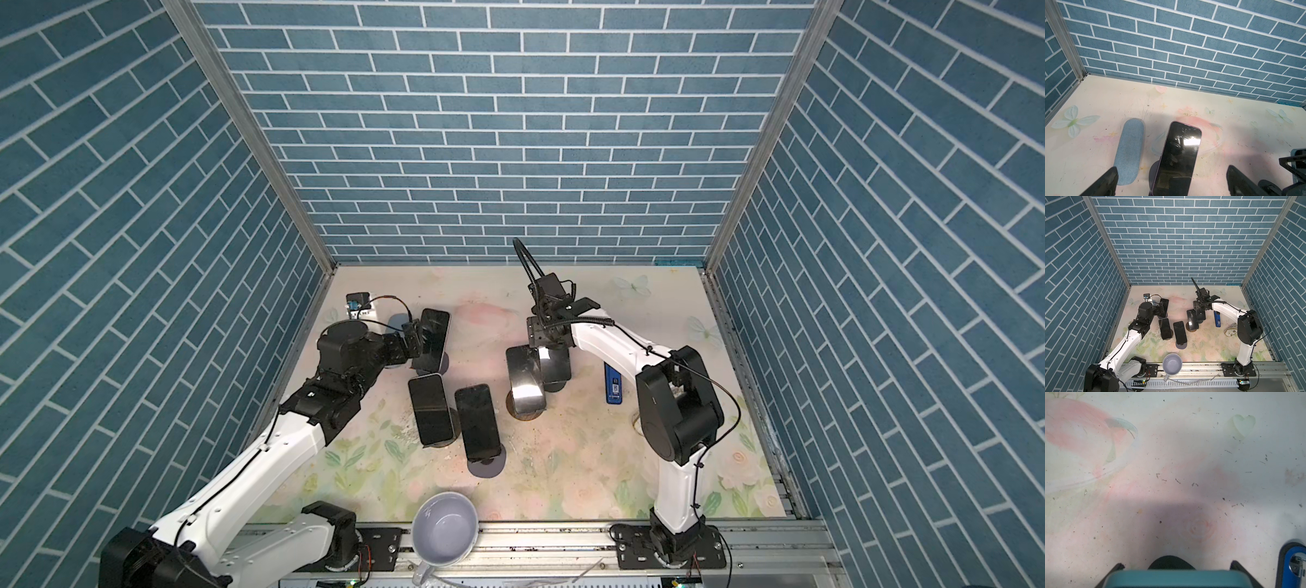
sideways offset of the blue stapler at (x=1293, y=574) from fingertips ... 0.154 metres right
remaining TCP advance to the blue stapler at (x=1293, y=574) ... 0.049 metres
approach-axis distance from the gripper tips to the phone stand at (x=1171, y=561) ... 0.066 metres
